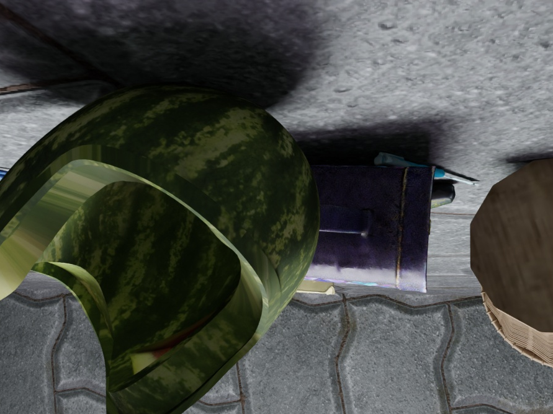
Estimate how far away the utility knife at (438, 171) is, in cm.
64.0
